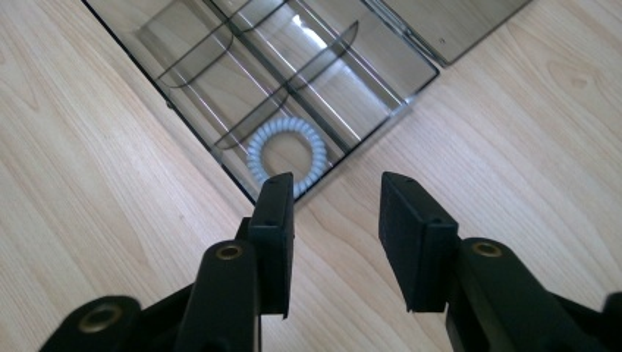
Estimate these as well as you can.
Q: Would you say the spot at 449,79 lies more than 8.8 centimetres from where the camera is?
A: Yes
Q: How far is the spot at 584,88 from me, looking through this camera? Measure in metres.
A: The spot at 584,88 sits about 0.213 metres away.
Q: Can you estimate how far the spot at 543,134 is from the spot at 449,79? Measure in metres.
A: It comes to 0.071 metres.
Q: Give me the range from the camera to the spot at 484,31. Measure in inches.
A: About 8.7 inches.
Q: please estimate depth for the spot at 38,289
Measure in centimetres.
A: Around 21.5 centimetres.
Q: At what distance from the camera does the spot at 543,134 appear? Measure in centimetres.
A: Estimated at 21.0 centimetres.
